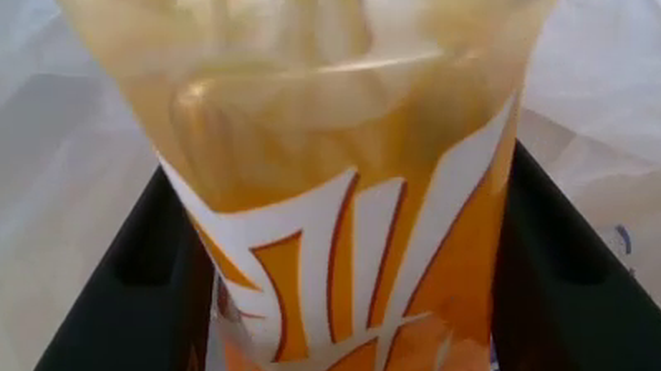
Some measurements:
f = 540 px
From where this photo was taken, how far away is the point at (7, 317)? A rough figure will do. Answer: 14 cm
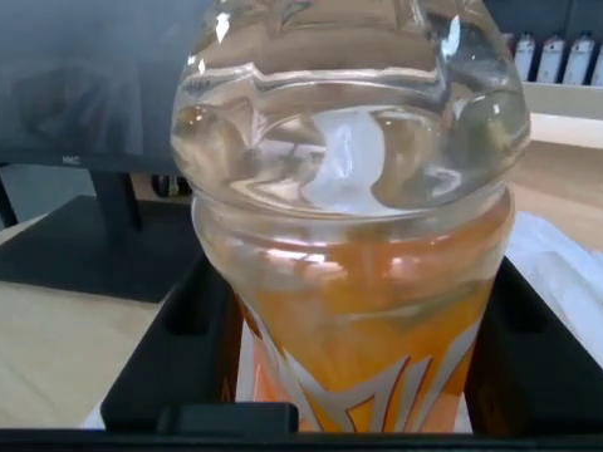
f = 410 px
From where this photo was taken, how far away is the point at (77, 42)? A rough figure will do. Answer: 37 cm
